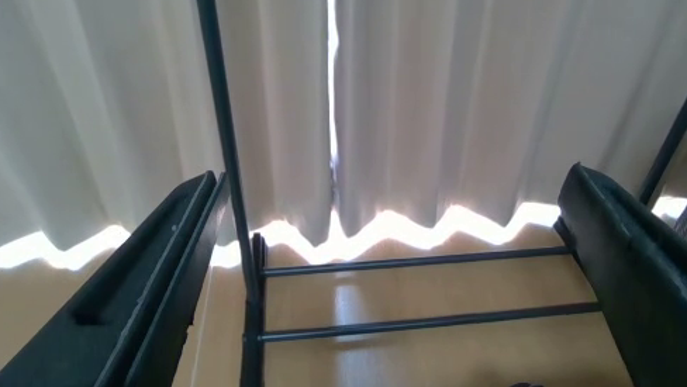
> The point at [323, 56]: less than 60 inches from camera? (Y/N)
Y
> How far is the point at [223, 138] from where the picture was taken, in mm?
690 millimeters
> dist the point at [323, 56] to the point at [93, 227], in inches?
26.5 inches
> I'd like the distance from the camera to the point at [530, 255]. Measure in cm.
104.6 centimeters
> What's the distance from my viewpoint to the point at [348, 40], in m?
0.791 meters
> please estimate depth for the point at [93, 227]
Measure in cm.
107.3 centimeters
